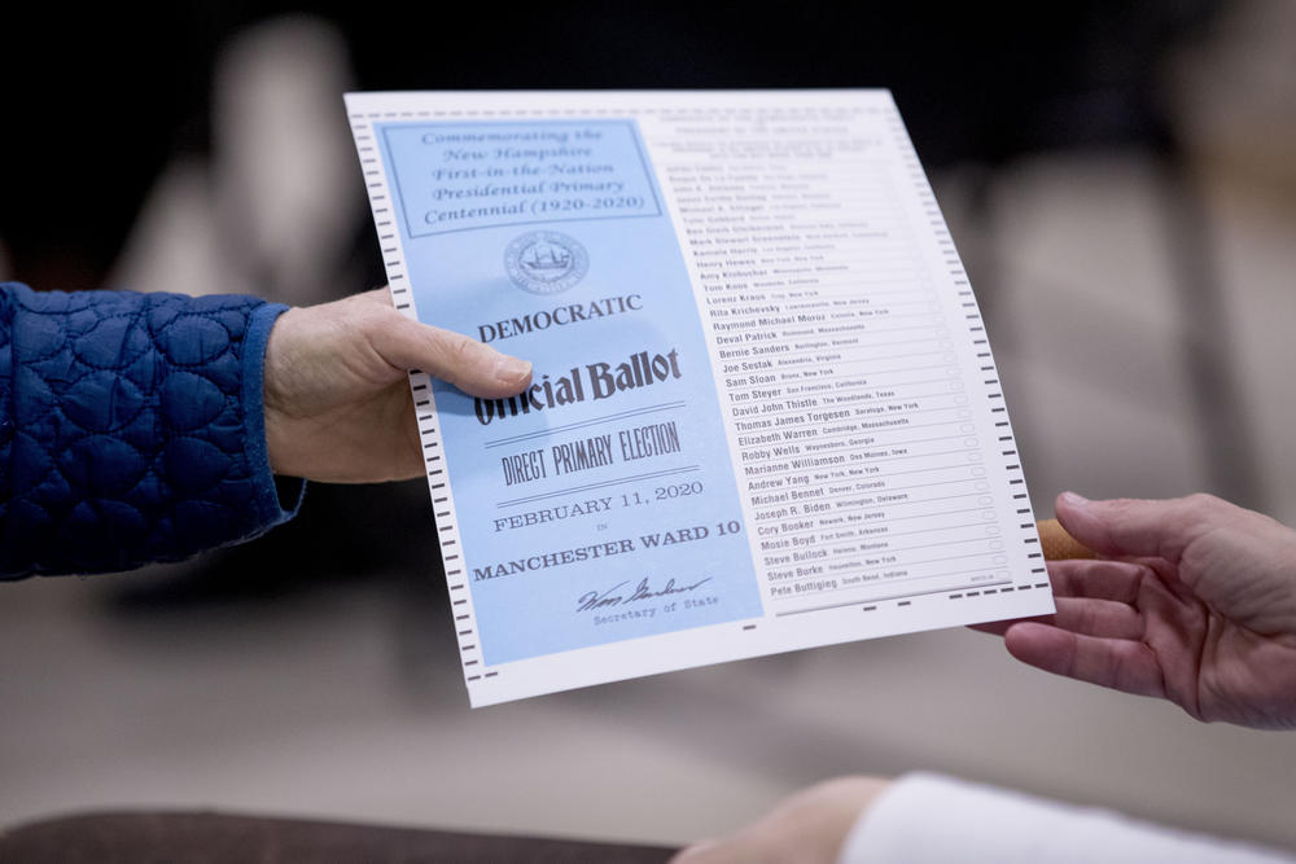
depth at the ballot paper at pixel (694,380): 54 centimetres
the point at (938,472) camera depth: 55 centimetres
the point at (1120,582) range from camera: 59 centimetres
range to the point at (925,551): 54 centimetres
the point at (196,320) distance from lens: 55 centimetres
